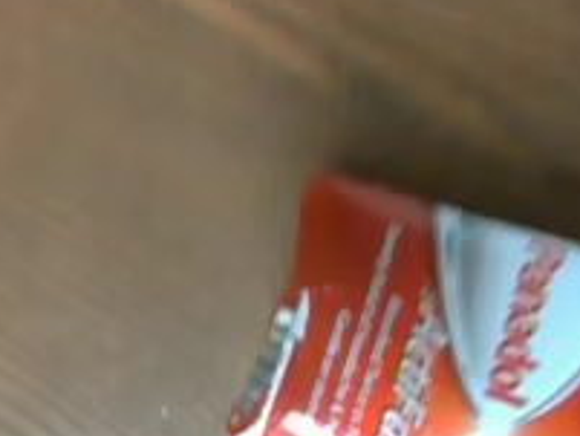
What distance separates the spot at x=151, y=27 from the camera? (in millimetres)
275 millimetres
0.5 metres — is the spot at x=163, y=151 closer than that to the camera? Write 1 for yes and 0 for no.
1
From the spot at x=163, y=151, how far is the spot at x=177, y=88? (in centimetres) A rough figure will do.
2 centimetres
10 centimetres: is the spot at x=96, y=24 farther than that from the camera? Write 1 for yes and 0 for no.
1
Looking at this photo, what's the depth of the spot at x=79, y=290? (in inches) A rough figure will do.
10 inches
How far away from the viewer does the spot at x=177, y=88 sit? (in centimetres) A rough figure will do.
27 centimetres
